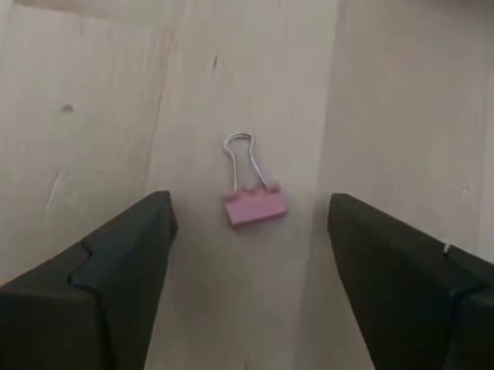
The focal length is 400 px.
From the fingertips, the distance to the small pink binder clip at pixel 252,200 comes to 0.7 centimeters.
